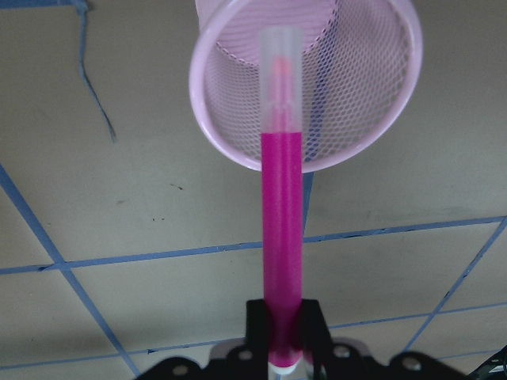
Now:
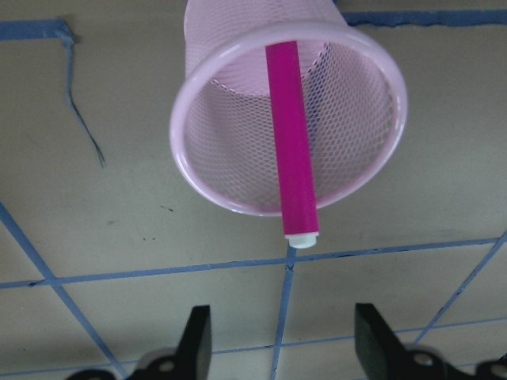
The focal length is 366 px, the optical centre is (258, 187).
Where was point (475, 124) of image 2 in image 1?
[482, 95]
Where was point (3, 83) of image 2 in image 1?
[16, 53]
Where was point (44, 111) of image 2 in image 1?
[57, 83]
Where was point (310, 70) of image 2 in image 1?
[318, 38]
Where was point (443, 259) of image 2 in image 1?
[449, 239]
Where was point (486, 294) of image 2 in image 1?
[492, 276]
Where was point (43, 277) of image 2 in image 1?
[52, 261]
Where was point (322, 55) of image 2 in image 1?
[330, 22]
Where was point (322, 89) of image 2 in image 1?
[331, 56]
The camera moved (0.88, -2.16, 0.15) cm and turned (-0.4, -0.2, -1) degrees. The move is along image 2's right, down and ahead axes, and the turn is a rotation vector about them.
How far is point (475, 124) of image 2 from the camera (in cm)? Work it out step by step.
Same point in image 1: (482, 95)
Lens distortion: small
Without the rotation = (482, 95) rotated by (0.4, 0.2, 1) degrees = (486, 96)
Disparity in y = 96 - 124 = -28 px
Pixels from centre = 96 - 187 = -91 px
Depth = (focal length · move down - pixels from centre · move ahead) / disparity = (366 · (-2.16) - (-91) · 0.15) / (-28) = (-790.56 - (-13.65)) / (-28) = -776.91 / (-28) = 27.7 cm
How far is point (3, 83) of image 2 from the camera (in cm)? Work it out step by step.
Same point in image 1: (16, 53)
Lens distortion: small
Without the rotation = (16, 53) rotated by (0.4, 0.2, 1) degrees = (20, 46)
Disparity in y = 46 - 83 = -37 px
Pixels from centre = 46 - 187 = -141 px
Depth = (focal length · move down - pixels from centre · move ahead) / disparity = (366 · (-2.16) - (-141) · 0.15) / (-37) = (-790.56 - (-21.15)) / (-37) = -769.41 / (-37) = 20.8 cm
